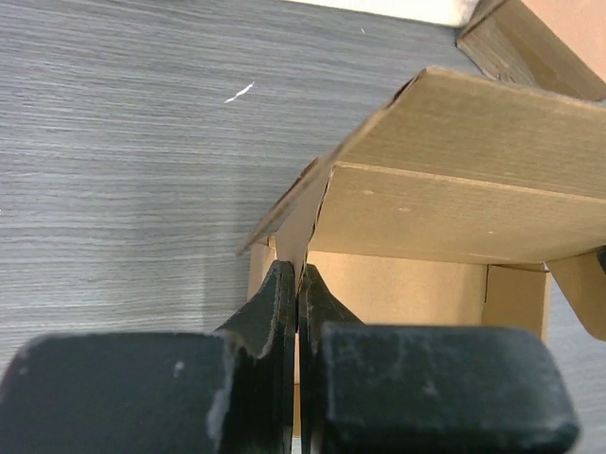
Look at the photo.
Out of the box at [454, 199] and the spot at pixel [79, 299], closest to the camera is the box at [454, 199].
In this photo, of the spot at pixel [305, 142] and the spot at pixel [73, 194], the more distant one is the spot at pixel [305, 142].
The Euclidean distance from the box at [454, 199] to the spot at pixel [431, 15] measures 23 cm.
